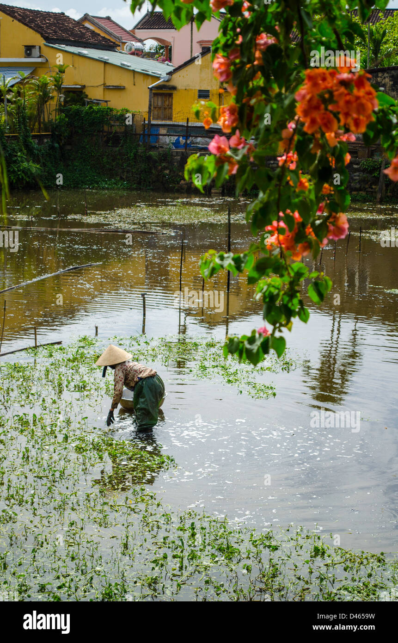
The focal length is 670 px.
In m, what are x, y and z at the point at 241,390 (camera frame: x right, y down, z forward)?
(0.60, 0.96, 9.29)

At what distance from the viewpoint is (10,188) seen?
30656 mm

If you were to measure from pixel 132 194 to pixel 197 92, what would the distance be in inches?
330

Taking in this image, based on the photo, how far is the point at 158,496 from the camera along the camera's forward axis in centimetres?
643

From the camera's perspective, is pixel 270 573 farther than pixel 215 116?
Yes

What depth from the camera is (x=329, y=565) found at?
5.36 m

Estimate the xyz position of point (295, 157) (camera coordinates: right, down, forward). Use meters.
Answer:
(0.39, -0.67, 2.71)

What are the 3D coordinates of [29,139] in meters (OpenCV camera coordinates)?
(-7.71, -8.29, 30.42)

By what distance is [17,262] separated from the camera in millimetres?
17141

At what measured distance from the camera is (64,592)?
486cm

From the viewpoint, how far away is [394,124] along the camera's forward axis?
2498mm

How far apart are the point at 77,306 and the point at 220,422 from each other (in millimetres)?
6133

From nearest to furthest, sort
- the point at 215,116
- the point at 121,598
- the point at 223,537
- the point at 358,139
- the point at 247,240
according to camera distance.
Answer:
the point at 215,116 < the point at 121,598 < the point at 223,537 < the point at 247,240 < the point at 358,139

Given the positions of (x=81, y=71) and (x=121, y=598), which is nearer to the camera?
(x=121, y=598)

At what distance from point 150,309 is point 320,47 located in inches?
432

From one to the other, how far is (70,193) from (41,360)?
76.2 feet

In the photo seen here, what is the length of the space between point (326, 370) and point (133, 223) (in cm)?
1463

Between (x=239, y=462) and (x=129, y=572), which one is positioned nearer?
(x=129, y=572)

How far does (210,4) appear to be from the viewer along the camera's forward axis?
2.57m

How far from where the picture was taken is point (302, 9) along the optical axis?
94.9 inches

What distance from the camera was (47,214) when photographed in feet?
82.6

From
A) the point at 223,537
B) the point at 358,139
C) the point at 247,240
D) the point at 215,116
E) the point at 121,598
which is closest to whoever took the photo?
the point at 215,116
